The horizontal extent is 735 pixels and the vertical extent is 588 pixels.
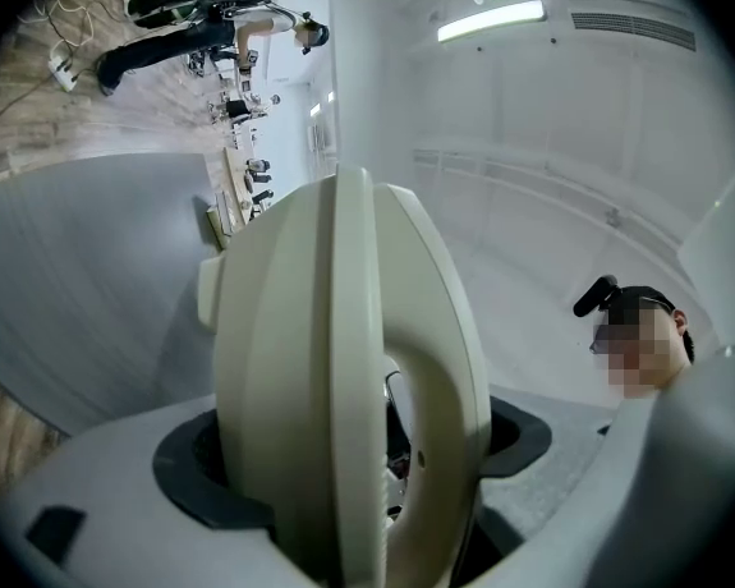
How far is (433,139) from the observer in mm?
2330

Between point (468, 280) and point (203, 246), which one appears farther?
point (468, 280)

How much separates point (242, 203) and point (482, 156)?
2762mm

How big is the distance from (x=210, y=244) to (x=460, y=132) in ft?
10.052

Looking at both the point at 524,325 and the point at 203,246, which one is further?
the point at 524,325

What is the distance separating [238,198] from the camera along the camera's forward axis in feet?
4.985

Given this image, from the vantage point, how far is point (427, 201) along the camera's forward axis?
124.72 inches

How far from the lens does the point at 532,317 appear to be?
224.1cm

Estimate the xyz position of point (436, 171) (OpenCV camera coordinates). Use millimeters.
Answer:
(1126, -1959, 2720)

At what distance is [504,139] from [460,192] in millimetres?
963

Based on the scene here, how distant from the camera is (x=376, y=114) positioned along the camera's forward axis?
2.226m

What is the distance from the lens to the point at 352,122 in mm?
2201

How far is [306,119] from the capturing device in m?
4.983

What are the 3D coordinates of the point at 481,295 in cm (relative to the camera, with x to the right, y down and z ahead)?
(186.8, 3.4, 293.4)

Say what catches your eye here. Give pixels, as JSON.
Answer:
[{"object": "handset", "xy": [343, 387]}]

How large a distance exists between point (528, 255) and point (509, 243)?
292 millimetres

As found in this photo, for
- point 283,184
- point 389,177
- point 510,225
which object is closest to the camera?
point 510,225

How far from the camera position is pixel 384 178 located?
2.938 meters
